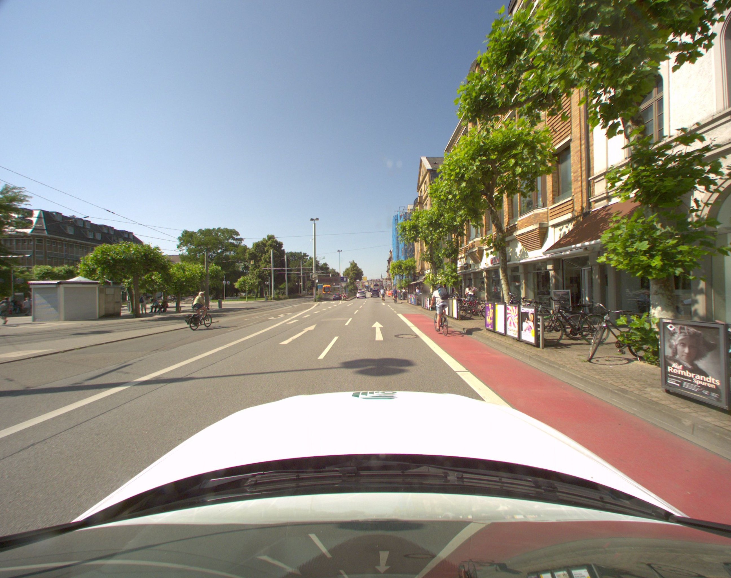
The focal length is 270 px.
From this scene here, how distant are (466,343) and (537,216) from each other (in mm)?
8903

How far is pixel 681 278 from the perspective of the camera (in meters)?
4.66

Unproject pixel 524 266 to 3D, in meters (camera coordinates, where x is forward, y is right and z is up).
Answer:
(15.03, 8.45, 1.13)

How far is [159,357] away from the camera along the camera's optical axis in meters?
7.46

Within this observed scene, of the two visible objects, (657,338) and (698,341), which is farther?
(657,338)

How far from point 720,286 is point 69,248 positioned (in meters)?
103

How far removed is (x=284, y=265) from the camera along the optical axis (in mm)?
66885

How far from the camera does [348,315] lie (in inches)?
708

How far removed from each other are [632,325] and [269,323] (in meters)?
14.6

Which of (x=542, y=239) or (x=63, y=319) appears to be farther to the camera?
(x=63, y=319)

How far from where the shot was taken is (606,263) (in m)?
5.43

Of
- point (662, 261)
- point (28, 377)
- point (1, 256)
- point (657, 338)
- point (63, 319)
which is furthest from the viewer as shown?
point (1, 256)

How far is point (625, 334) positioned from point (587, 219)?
6067 millimetres

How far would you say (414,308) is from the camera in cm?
2253

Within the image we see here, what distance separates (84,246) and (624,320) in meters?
103

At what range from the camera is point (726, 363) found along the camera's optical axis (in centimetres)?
310

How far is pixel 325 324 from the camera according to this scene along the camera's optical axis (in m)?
13.2

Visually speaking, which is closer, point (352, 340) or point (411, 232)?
point (352, 340)

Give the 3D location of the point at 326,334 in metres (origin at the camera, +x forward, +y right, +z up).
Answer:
(10.18, -1.65, -1.75)

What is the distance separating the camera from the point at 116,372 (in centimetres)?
609

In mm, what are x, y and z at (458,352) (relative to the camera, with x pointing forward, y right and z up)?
(6804, 2200, -1608)

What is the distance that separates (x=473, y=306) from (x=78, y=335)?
19.2 meters

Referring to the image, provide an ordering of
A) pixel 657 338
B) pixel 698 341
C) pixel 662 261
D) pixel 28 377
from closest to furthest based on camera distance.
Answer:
pixel 698 341 → pixel 657 338 → pixel 662 261 → pixel 28 377
